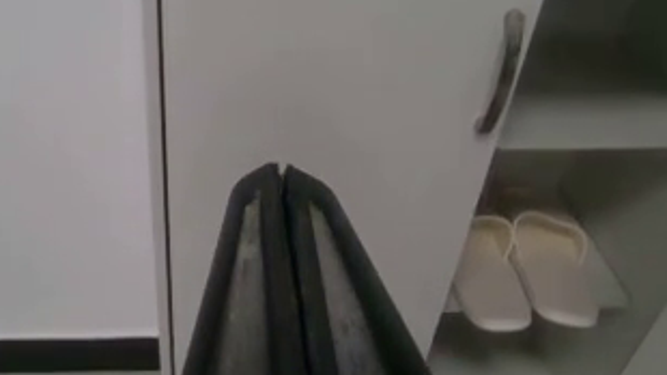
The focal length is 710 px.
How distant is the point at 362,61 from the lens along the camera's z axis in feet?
1.617

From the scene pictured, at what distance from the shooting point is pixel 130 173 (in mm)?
865

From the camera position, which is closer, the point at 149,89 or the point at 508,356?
the point at 149,89

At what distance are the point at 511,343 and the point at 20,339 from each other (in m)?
0.728

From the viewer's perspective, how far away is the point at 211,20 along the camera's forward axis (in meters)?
0.445

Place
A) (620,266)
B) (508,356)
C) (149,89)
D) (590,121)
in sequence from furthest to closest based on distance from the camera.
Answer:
(508,356) → (620,266) → (590,121) → (149,89)

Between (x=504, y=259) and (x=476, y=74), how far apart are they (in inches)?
15.02

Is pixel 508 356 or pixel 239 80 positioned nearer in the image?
pixel 239 80

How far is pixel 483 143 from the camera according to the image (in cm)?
56.2

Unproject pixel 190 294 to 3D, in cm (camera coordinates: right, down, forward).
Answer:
(-12.3, 9.1, 58.6)

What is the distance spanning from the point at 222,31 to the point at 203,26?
0.043 feet

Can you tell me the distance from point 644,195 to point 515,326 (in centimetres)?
21.3

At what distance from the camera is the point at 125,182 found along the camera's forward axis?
87.3 centimetres

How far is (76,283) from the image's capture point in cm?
96.1

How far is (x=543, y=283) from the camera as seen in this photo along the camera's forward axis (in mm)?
827

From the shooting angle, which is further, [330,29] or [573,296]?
[573,296]

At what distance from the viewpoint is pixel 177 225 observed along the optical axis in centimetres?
54.0

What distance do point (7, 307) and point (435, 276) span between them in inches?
25.87

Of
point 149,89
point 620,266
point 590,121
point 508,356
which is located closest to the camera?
point 149,89

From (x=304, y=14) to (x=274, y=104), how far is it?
6.8 centimetres

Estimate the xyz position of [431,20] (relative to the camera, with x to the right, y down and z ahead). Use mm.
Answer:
(62, -110, 486)

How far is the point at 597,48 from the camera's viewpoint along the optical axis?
0.848 metres

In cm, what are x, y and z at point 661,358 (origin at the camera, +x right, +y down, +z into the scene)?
(33.6, 18.0, 77.9)
